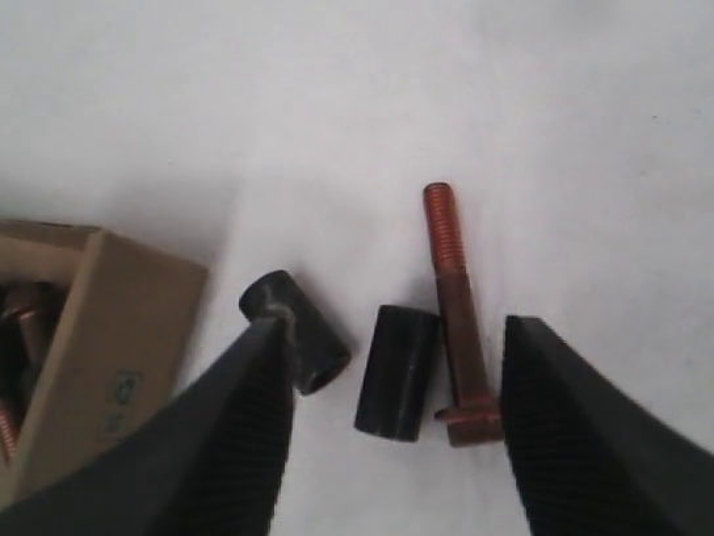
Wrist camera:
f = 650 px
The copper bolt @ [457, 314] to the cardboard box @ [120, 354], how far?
3.7 inches
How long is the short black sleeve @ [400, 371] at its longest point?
1.4 inches
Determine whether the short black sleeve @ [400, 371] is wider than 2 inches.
no
